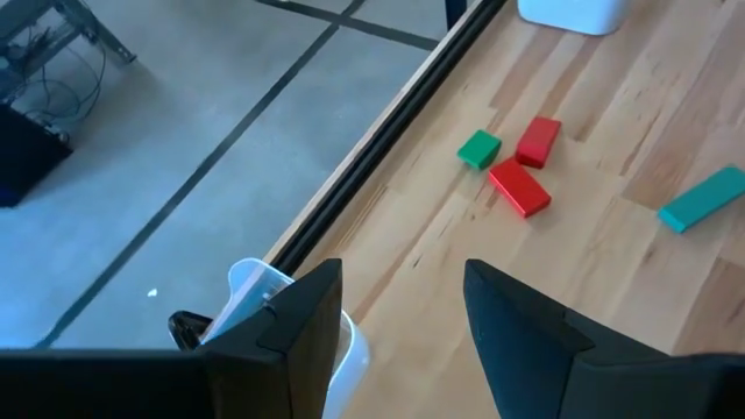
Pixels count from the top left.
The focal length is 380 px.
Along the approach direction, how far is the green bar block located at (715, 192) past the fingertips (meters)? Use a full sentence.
Measured along the approach axis, the fingertips are short of the green bar block located at (715, 192) by 0.210 m.

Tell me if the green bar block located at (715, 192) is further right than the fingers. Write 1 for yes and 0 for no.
1

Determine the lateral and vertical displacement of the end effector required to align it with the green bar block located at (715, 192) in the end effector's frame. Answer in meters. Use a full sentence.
To line the gripper up with the green bar block located at (715, 192) in its own frame, it should move 0.280 m to the right and 0.037 m down.

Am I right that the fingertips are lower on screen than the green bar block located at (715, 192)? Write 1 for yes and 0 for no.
1.

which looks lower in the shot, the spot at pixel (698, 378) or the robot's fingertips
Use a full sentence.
In the shot, the spot at pixel (698, 378) appears lower than the robot's fingertips.

